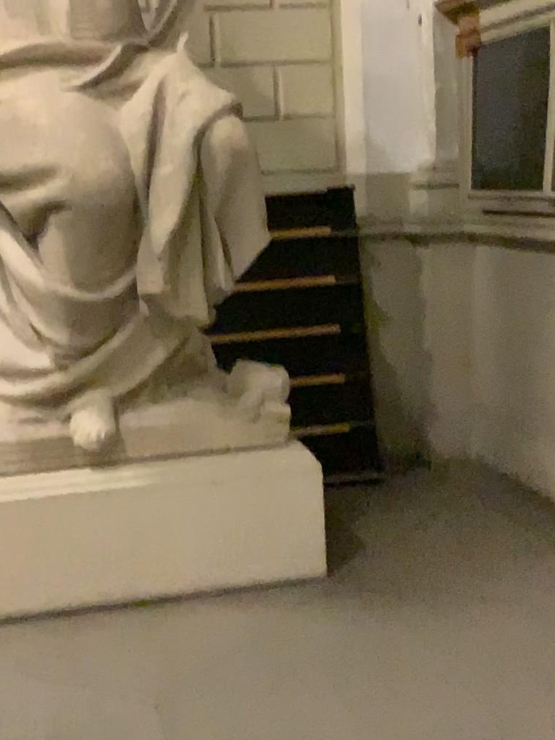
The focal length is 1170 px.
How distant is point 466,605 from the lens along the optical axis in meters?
4.39

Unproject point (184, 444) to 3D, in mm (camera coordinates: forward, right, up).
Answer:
(4501, -353, -284)

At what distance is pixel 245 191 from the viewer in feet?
13.8

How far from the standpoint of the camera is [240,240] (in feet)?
13.8

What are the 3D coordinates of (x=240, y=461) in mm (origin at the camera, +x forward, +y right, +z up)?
(4501, -143, -345)

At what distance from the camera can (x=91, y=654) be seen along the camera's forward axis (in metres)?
4.06

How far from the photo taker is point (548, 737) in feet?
11.1

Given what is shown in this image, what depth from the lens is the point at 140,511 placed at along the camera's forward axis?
4374 mm

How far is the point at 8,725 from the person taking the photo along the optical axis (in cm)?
356

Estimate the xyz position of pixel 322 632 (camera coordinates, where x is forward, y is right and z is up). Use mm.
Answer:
(4185, 155, -909)

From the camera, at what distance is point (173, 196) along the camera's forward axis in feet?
13.3

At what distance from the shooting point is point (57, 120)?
13.2 feet

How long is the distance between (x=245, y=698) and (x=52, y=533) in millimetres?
1036
